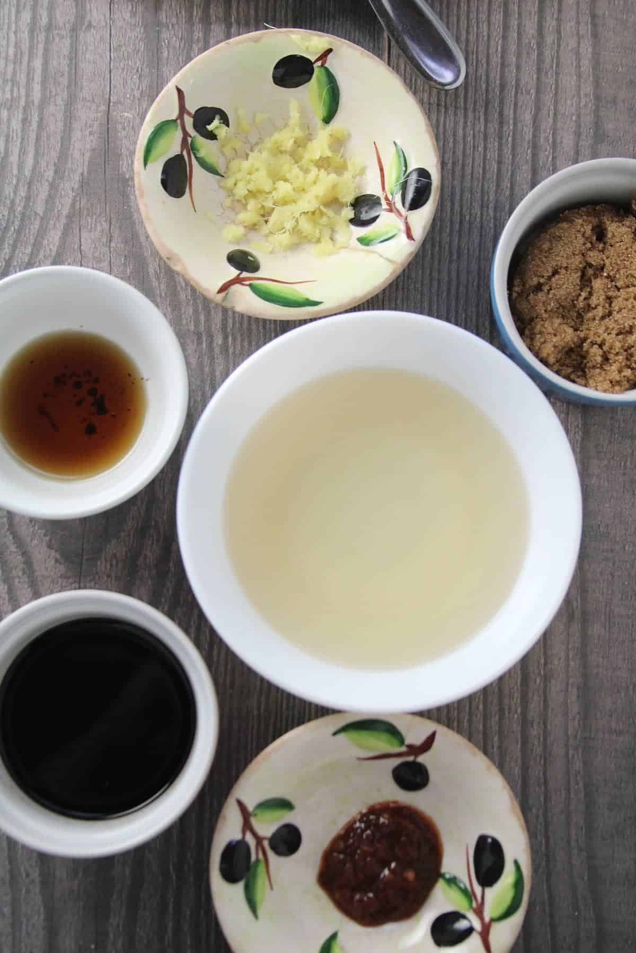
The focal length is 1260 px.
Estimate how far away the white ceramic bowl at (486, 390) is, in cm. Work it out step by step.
Edge pixels: (177, 511), (583, 511)
True size: about 15.3 cm
Apparent size = 583 - 177 = 406 px
Depth = focal length * true size / apparent size = 1260 * 15.3 / 406 = 47.5 cm
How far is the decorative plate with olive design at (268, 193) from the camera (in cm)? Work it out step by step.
Edge pixels: (134, 174), (440, 174)
True size: about 12.1 cm
Apparent size = 440 - 134 = 306 px
Depth = focal length * true size / apparent size = 1260 * 12.1 / 306 = 49.8 cm
